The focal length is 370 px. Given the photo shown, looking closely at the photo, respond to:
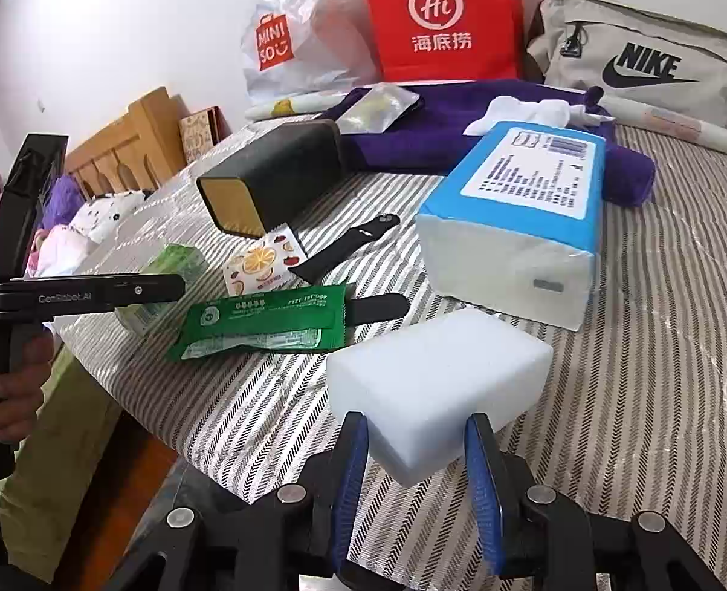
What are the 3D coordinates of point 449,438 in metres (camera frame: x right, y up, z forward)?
(0.025, -0.043, 0.105)

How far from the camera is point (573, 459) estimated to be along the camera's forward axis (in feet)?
0.435

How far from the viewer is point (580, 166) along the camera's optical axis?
18.6cm

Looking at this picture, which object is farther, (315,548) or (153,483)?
(153,483)

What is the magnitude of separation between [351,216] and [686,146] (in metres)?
0.442

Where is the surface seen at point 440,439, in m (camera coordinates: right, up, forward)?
(0.022, -0.042, 0.102)

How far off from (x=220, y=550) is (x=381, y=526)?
9.4 centimetres

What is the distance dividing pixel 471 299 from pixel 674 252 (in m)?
0.168

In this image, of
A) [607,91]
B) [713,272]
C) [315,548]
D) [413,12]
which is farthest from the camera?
[413,12]

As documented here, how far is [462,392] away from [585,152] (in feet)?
0.631

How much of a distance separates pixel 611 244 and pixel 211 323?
0.286 metres

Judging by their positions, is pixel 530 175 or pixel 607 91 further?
pixel 607 91

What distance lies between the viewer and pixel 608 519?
0.058 metres

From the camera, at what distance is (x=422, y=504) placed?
138mm

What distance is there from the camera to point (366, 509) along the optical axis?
5.59 inches

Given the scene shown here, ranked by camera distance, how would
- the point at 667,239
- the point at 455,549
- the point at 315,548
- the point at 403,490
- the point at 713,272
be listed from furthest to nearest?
the point at 667,239 → the point at 713,272 → the point at 403,490 → the point at 455,549 → the point at 315,548

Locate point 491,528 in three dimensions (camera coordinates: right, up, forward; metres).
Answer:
(0.025, -0.048, 0.063)

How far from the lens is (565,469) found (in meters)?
0.130

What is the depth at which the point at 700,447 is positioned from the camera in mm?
110

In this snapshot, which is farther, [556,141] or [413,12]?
[413,12]

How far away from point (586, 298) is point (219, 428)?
0.206 metres

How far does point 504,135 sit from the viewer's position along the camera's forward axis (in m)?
0.234

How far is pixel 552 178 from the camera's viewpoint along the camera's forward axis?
17.9 cm
